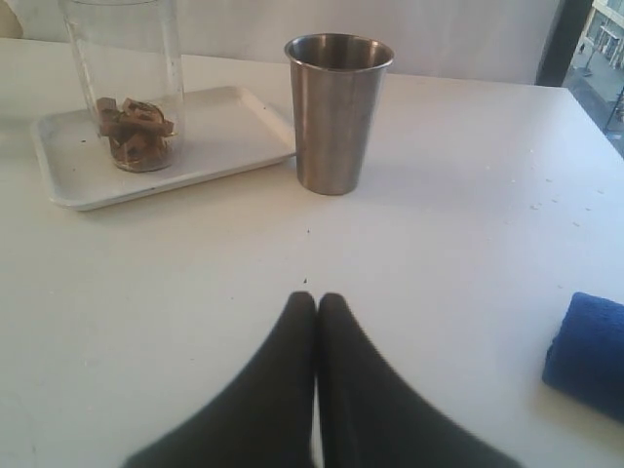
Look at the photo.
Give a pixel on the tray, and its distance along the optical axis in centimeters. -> column 229, row 132, 55.2 centimeters
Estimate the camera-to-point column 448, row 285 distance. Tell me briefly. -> Its depth is about 36.4 centimeters.
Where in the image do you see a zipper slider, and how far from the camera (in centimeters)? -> The camera can't see the zipper slider from here.
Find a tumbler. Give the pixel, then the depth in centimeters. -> column 336, row 111, 38.3 centimeters
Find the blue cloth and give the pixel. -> column 587, row 354
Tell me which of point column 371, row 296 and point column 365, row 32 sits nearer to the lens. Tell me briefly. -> It looks like point column 371, row 296 is nearer.
